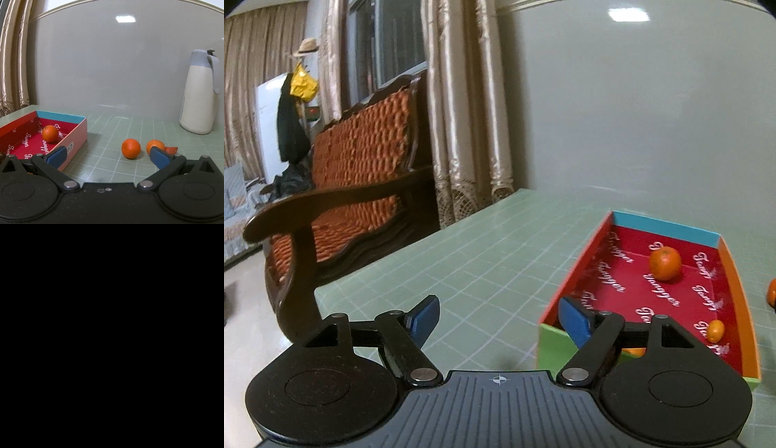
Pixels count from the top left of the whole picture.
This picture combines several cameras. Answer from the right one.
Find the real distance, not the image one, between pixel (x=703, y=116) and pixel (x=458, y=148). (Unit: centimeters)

58.1 centimeters.

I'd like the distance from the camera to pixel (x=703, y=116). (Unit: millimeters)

363 millimeters.

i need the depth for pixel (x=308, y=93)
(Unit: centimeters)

145.5 centimeters.

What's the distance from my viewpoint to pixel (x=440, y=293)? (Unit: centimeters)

28.5 centimeters.

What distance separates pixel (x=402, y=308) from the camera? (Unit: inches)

10.3 inches.

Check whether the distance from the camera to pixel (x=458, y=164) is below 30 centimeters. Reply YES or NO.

NO.

